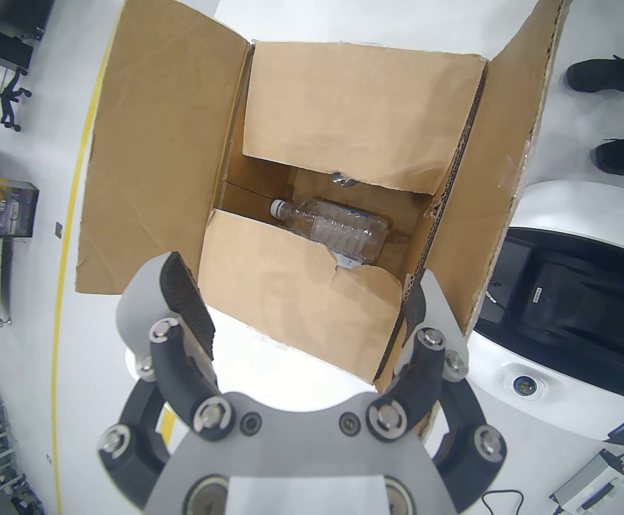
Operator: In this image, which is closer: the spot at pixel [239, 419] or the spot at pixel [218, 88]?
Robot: spot at pixel [239, 419]
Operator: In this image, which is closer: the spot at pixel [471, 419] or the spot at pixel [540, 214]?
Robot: spot at pixel [471, 419]
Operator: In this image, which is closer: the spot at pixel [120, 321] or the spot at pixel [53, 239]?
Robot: spot at pixel [120, 321]
